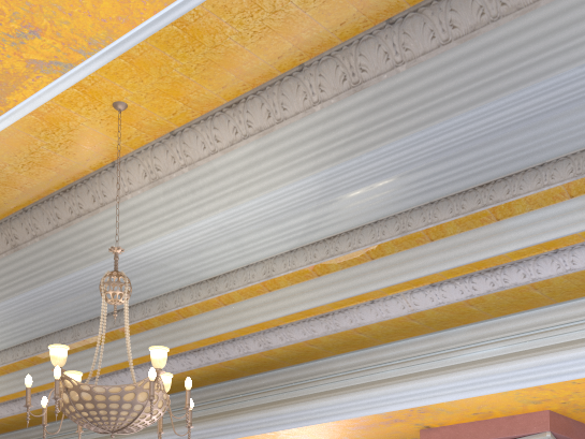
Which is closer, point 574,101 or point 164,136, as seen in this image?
point 574,101

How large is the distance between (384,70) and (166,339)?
9.35 ft

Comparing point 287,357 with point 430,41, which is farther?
point 287,357

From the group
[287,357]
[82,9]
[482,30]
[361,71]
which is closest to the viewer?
[82,9]

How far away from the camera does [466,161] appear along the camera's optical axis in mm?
5657

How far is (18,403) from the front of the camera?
8792 millimetres

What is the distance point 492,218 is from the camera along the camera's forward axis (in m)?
5.66

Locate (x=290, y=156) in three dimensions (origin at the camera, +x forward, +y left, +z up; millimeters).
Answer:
(6001, 17, 359)

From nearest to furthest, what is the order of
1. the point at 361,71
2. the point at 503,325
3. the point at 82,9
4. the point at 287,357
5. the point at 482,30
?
the point at 82,9 < the point at 482,30 < the point at 361,71 < the point at 503,325 < the point at 287,357

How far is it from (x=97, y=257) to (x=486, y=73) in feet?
10.7

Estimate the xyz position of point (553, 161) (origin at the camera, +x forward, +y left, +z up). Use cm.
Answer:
(541, -141, 28)

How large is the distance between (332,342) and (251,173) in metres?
1.44

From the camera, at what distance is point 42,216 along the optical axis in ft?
24.1

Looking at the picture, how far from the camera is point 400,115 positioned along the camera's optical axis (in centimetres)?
555

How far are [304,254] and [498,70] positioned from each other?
1.80 metres

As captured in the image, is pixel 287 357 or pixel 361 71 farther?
pixel 287 357

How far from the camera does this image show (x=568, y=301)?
20.0 feet

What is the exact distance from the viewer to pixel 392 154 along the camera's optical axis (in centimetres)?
573

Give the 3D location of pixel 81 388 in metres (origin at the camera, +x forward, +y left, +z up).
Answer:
(5.11, 1.19, -0.90)

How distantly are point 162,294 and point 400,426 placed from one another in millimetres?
2101

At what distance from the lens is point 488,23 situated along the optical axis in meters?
5.18

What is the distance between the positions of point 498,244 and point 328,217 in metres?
1.15

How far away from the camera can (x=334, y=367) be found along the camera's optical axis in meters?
7.19
